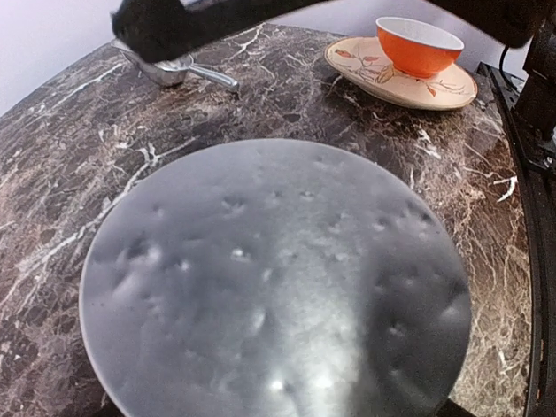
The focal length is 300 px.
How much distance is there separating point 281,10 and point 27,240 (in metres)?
0.260

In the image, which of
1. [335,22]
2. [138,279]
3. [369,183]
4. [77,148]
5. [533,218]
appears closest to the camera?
[138,279]

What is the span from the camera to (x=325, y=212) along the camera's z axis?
66 millimetres

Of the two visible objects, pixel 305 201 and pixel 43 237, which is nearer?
pixel 305 201

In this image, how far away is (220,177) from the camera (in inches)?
2.81

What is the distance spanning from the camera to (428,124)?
0.289 meters

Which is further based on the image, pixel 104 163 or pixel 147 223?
pixel 104 163

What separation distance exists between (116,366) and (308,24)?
0.613 meters

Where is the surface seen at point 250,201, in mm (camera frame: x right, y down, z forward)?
(-6, -2, 67)

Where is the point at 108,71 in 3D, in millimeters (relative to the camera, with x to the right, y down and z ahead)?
(-263, -214, 389)

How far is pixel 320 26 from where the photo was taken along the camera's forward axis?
1.666 ft

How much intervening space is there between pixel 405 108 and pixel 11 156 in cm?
47.0

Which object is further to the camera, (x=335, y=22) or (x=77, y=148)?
(x=335, y=22)

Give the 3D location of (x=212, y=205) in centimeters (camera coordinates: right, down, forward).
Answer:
(-1.4, -0.1, 6.5)

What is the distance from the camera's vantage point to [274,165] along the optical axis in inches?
2.96

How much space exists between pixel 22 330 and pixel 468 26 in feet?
2.342

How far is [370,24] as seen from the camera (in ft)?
1.554

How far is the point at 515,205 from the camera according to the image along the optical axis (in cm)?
21.9

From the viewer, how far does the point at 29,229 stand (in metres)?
0.202

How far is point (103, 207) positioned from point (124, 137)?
0.092 metres

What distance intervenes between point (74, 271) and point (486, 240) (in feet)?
1.011

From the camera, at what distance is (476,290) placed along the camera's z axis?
17.2 cm

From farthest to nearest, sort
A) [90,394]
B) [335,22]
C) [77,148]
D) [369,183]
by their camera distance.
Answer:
[335,22]
[77,148]
[90,394]
[369,183]
